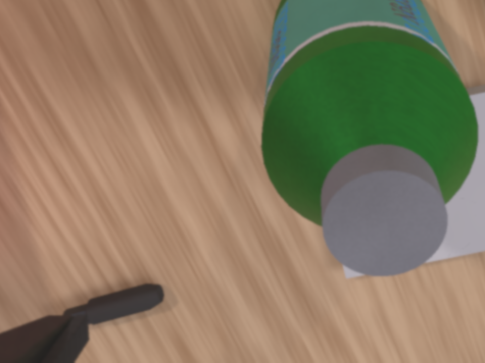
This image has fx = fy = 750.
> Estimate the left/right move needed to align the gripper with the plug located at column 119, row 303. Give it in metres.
0.111 m left
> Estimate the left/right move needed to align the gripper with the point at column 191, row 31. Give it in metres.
0.070 m left
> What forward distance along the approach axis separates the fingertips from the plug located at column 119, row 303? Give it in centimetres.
~18.7 cm
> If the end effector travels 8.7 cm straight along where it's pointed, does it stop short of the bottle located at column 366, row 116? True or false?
false
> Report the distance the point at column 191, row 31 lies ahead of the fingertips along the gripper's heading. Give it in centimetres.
~17.3 cm
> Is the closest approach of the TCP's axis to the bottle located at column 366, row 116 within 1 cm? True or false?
false
